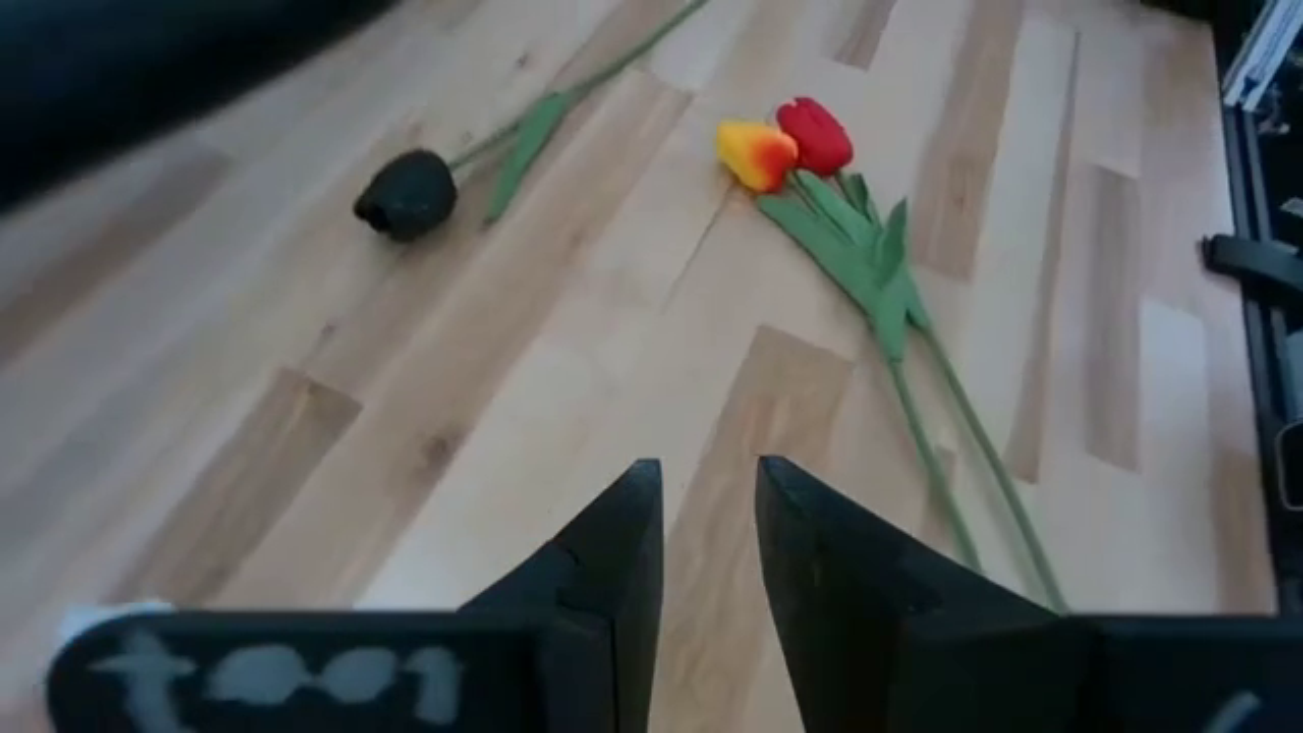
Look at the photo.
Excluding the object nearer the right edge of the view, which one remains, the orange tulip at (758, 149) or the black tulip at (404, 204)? The black tulip.
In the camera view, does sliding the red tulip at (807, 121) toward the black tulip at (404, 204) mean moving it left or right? Left.
